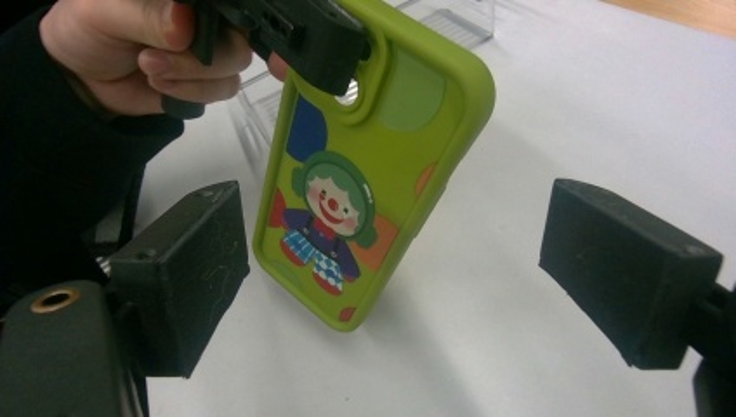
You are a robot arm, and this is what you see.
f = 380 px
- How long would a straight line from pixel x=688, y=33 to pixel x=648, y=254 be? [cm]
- 36.6 cm
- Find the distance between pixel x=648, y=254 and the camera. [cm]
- 6.3 cm
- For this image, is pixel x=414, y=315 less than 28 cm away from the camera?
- yes
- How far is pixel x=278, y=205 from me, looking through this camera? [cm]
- 18.8 cm
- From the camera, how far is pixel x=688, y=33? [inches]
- 12.3 in
